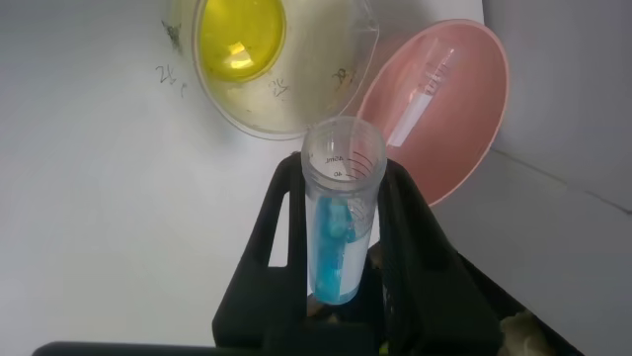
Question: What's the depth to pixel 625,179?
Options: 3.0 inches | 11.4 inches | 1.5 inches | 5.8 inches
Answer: 11.4 inches

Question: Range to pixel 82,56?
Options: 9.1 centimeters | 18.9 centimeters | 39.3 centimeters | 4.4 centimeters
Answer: 18.9 centimeters

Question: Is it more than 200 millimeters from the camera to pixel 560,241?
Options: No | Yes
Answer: Yes

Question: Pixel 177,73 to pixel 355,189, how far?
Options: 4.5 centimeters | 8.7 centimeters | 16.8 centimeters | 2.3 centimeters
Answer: 16.8 centimeters

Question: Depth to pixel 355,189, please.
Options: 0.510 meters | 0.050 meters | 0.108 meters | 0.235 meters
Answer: 0.108 meters

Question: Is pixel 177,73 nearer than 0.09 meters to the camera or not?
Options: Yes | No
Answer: No

